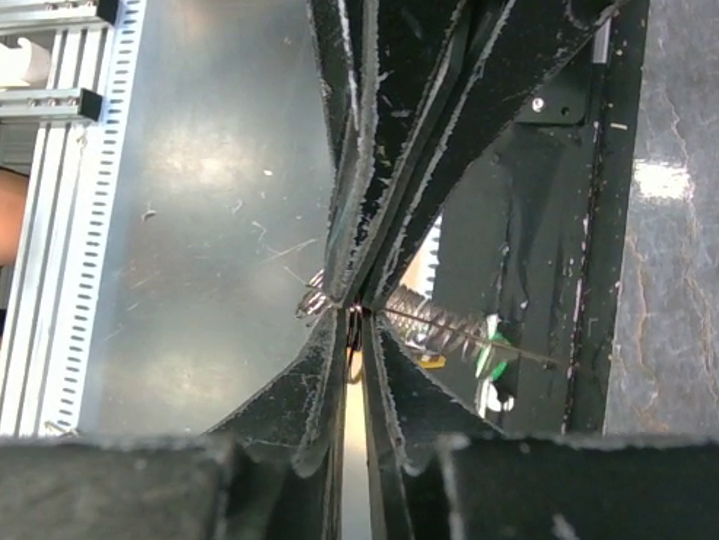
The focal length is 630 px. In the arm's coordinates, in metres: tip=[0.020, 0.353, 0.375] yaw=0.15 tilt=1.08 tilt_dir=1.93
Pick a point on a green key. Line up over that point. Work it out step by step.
Green key: pixel (495, 352)
Spot straight below the gripper: (529, 337)
Gap right in the picture: about -0.026 m
Gap up in the picture: about -0.011 m
Picture right, in the arm's axes = (cos(yaw), sin(yaw)) = (cos(0.15), sin(0.15)) = (0.989, 0.149)
Picture up, in the arm's axes = (-sin(yaw), cos(yaw)) = (-0.149, 0.989)
Move = gap right * picture right + gap up * picture up = -0.026 * (0.989, 0.149) + (-0.011) * (-0.149, 0.989) = (-0.024, -0.015) m
Goal = tip + move = (0.020, 0.353) + (-0.024, -0.015) = (-0.004, 0.338) m
Distance to move = sqrt((-0.024)^2 + (-0.015)^2) = 0.028 m
Lined up before the move (within 0.02 m)? 0.028 >= 0.02, so no
